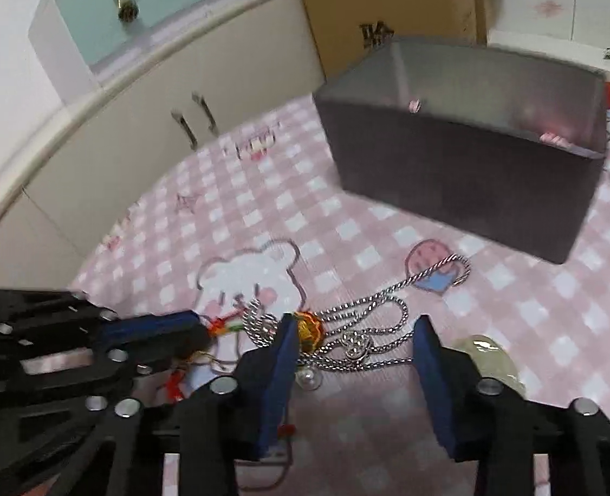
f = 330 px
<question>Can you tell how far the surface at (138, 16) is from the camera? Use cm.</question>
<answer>56 centimetres from the camera.</answer>
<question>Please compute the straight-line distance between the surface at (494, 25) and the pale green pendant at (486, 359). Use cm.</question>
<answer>155 centimetres</answer>
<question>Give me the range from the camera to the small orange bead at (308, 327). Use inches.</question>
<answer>Close to 6 inches.</answer>
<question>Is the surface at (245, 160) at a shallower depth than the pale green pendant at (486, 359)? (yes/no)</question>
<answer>No</answer>
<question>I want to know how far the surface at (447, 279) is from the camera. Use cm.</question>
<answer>Approximately 15 centimetres.</answer>
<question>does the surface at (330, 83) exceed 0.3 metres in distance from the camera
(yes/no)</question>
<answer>No</answer>
